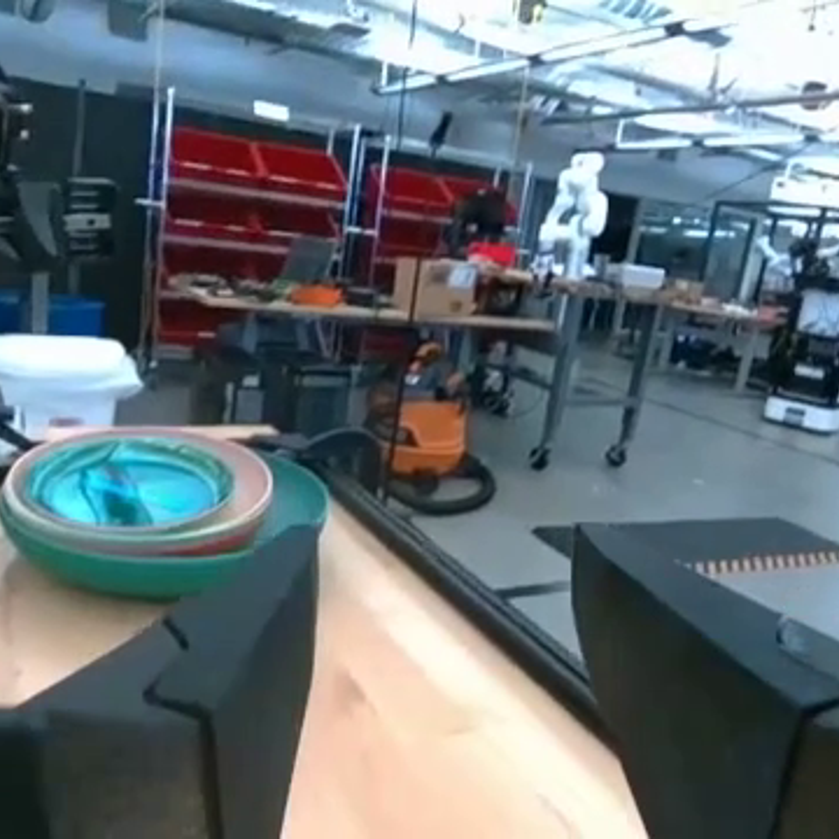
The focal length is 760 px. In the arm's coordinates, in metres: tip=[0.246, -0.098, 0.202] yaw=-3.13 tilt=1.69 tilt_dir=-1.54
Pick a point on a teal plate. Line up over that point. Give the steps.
Teal plate: at (157, 579)
Going straight down, the gripper lands: below the picture
Error right in the picture ≈ -0.127 m
Error up in the picture ≈ 0.349 m
Picture right, in the arm's axes = (cos(yaw), sin(yaw)) = (cos(-3.13), sin(-3.13)) = (-1.000, -0.012)
Picture up, in the arm's axes = (-sin(yaw), cos(yaw)) = (0.012, -1.000)
Move = error right × picture right + error up × picture up = -0.127 × (-1.000, -0.012) + 0.349 × (0.012, -1.000) = (0.131, -0.347) m
Target = tip + move = (0.246, -0.098) + (0.131, -0.347) = (0.377, -0.445) m
Distance to move = √(0.131² + (-0.347)²) = 0.371 m
Lined up before moving (within 0.02 m)? 0.371 ≥ 0.02, so no
